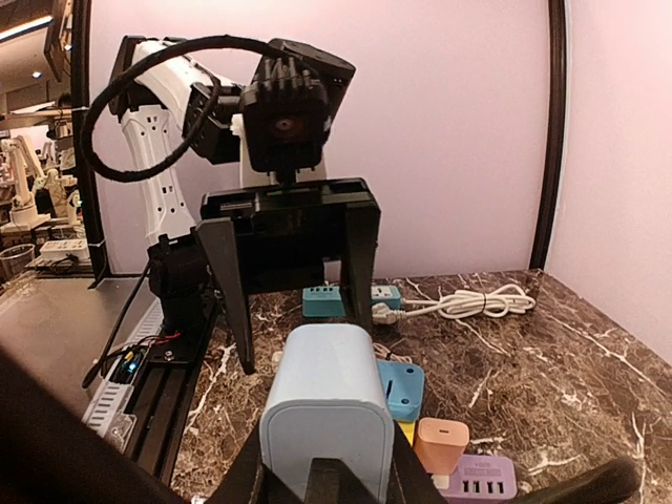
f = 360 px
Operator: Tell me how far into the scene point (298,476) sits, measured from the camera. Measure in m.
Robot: about 0.068 m
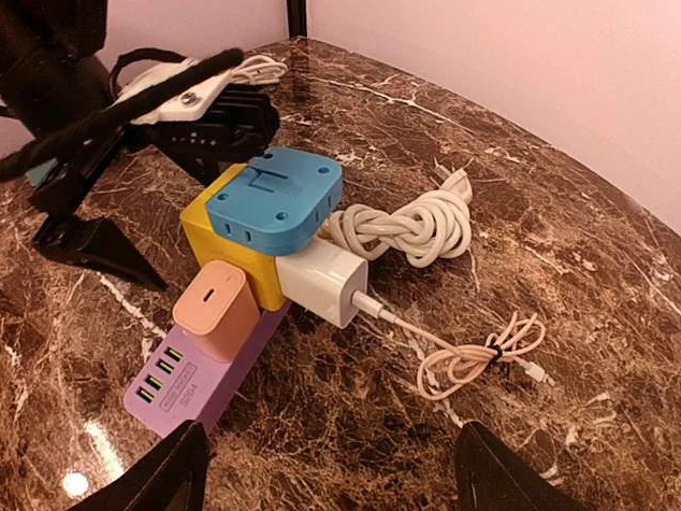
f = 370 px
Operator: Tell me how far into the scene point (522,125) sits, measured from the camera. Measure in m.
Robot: about 0.470 m
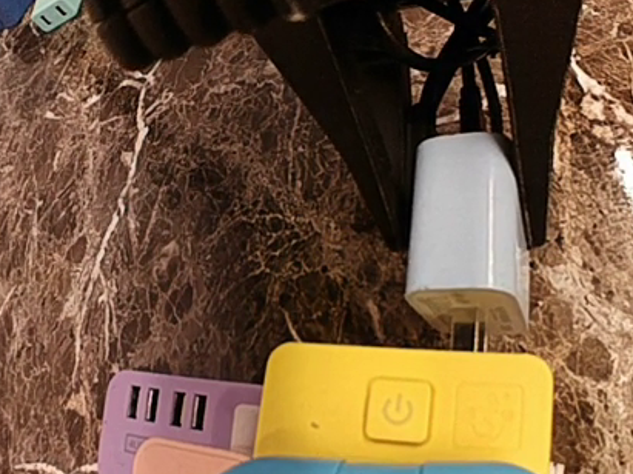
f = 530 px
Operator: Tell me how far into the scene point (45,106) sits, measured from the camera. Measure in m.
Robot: about 0.353 m
